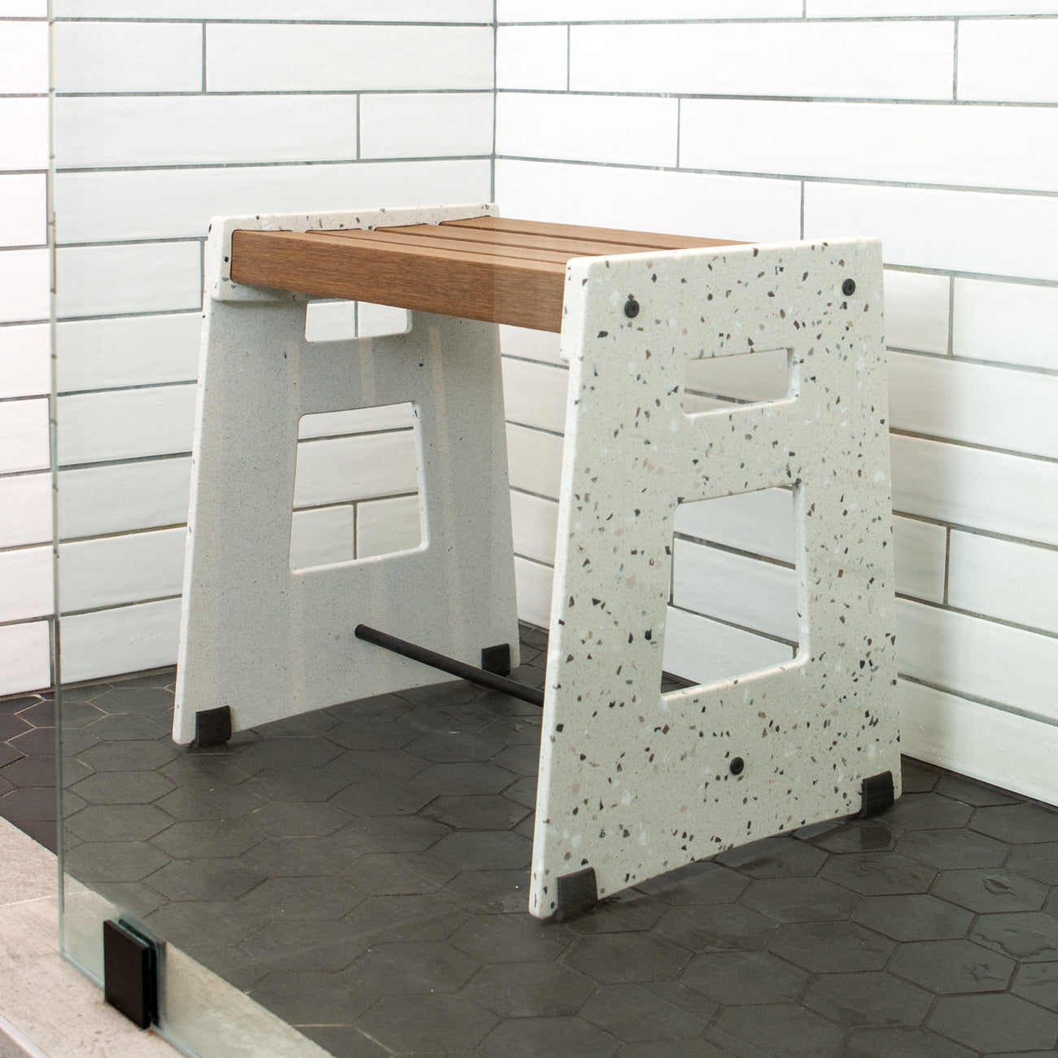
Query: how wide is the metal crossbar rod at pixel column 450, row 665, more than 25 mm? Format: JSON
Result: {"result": false}
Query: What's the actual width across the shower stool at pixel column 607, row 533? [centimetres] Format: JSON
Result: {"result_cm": 50.7}
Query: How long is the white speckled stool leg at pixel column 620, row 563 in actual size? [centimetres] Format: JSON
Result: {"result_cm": 44.6}
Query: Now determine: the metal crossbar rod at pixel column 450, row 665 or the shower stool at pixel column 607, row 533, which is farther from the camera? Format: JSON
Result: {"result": "metal crossbar rod"}
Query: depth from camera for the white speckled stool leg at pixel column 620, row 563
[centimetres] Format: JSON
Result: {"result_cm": 156.2}
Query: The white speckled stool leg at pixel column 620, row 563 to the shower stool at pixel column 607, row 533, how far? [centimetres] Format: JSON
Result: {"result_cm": 2.5}
